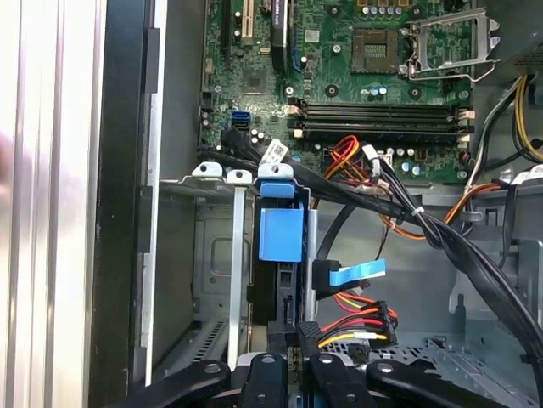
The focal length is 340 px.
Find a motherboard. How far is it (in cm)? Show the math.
Pixel: (306, 74)
Edges: (203, 92), (470, 92)
Apparent span = 470 - 203 = 267 px
True span ≈ 24.2 cm
Depth = focal length * true span / apparent span = 340 * 24.2 / 267 = 30.8 cm
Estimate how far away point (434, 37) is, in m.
0.306
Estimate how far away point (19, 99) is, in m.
0.346
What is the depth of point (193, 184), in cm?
19.0
